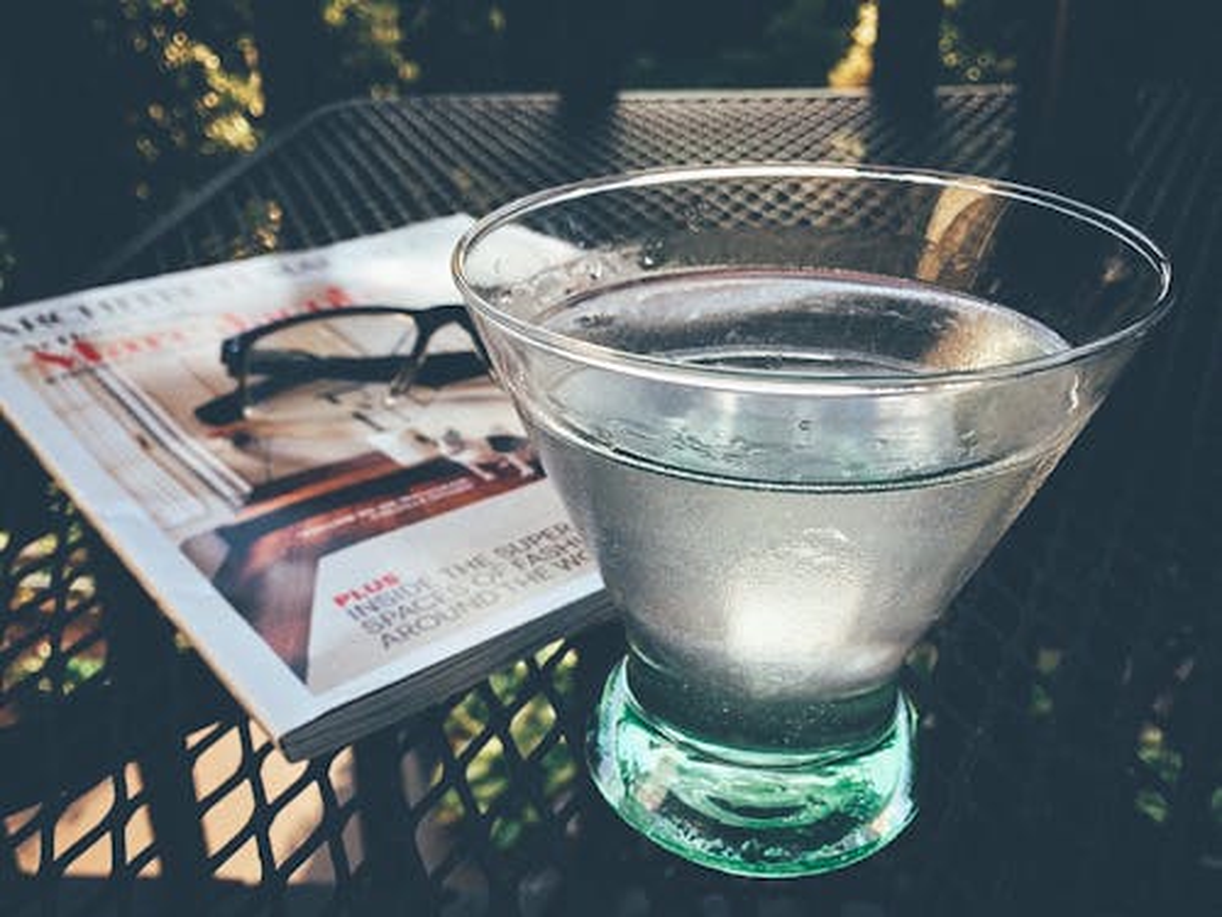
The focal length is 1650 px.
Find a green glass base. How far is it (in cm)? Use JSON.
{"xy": [751, 793], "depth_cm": 29.1}
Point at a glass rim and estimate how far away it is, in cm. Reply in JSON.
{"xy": [807, 377], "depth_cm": 24.0}
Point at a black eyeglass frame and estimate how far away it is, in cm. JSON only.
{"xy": [340, 365], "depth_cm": 42.5}
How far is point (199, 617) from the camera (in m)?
0.318
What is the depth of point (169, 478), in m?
0.364
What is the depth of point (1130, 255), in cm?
29.7
